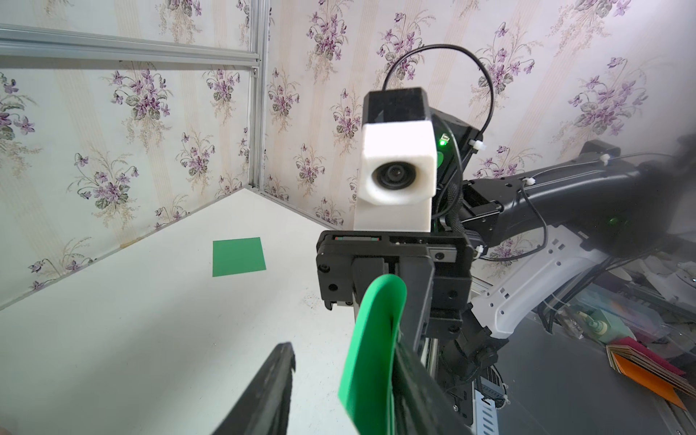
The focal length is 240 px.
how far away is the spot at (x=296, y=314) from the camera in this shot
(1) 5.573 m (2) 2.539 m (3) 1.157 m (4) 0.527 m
4
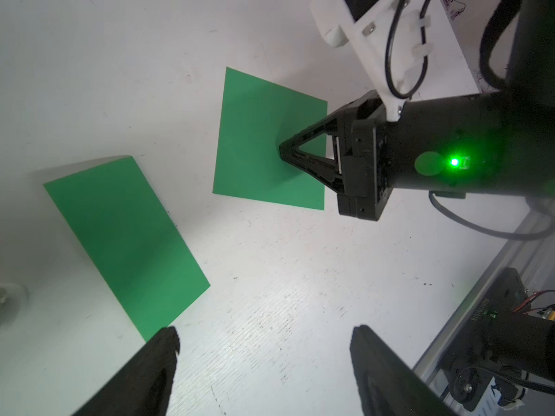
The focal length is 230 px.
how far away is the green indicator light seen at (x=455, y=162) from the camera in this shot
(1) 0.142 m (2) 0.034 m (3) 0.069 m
1
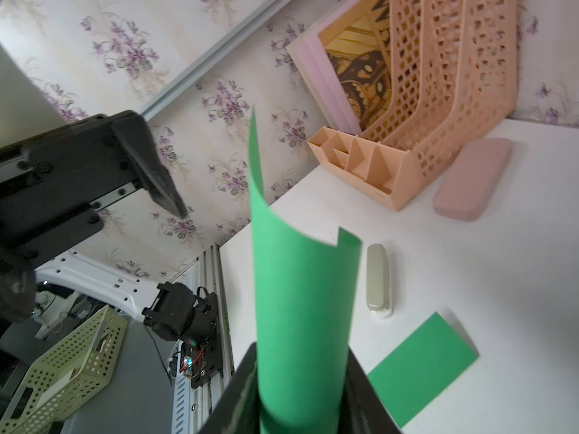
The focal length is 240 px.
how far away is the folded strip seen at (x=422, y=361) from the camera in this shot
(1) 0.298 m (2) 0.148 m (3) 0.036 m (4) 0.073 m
1
